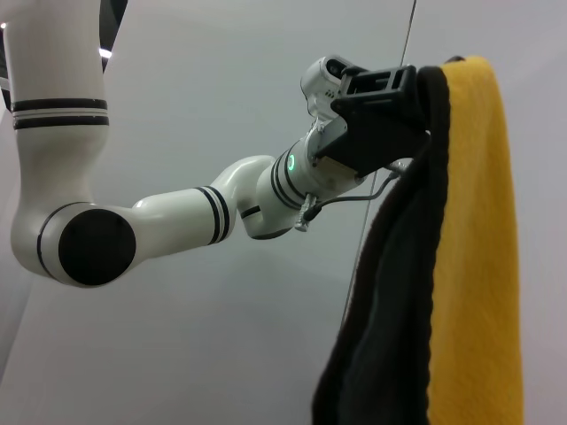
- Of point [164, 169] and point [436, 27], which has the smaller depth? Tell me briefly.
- Point [164, 169] and point [436, 27] differ in depth, and the closer of them is point [164, 169].
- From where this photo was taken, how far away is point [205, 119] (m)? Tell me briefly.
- Measured from the camera, point [205, 119] is 0.690 m away.
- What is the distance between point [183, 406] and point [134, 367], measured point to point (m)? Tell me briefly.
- The vector from point [183, 406] to point [134, 367] has a length of 0.073 m.
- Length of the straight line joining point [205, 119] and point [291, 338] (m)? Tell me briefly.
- The distance separating point [205, 119] and point [291, 338] is roughly 0.298 m.
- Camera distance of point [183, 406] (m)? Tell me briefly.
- The estimated depth of point [183, 406] from the camera is 0.624 m.
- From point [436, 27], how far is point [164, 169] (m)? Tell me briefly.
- Straight-line distance, point [436, 27] to point [164, 169]: 0.445 m.
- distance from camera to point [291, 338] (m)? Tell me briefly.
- In this image, the depth of point [291, 338] is roughly 0.660 m.
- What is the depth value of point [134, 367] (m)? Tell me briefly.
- Point [134, 367] sits 0.622 m from the camera.
